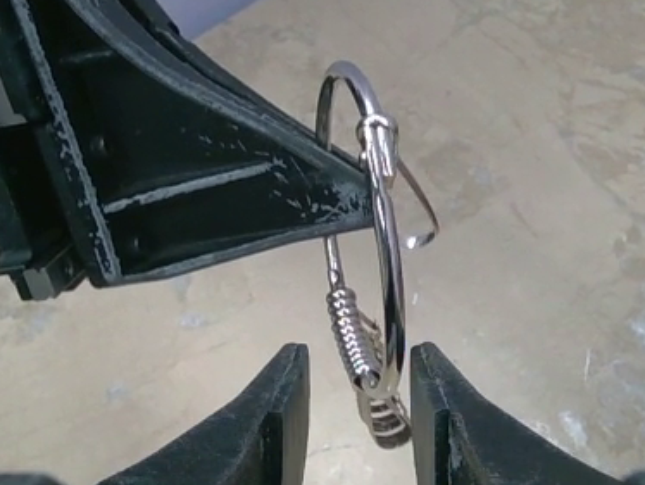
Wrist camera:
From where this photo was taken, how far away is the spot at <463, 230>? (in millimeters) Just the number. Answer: 456
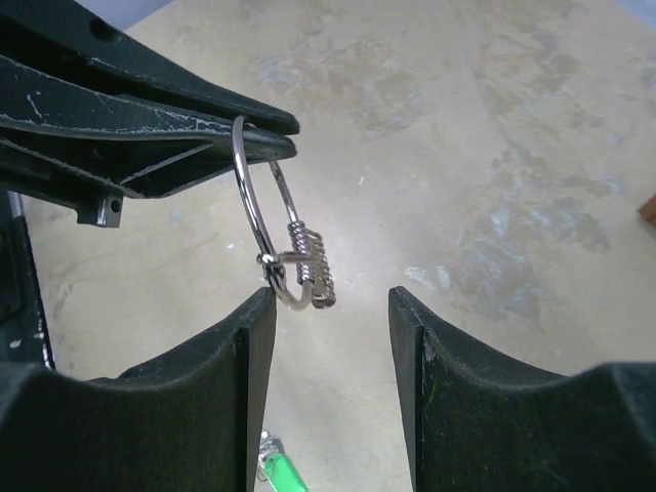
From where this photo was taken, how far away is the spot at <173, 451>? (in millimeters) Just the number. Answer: 61
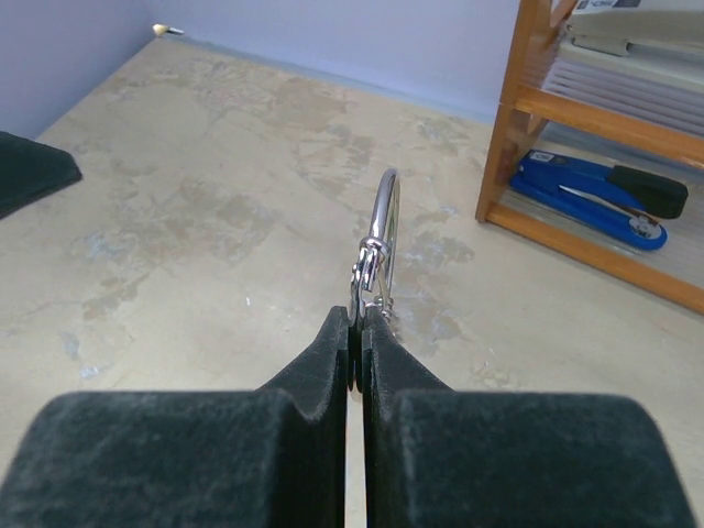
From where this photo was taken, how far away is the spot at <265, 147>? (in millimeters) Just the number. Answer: 536
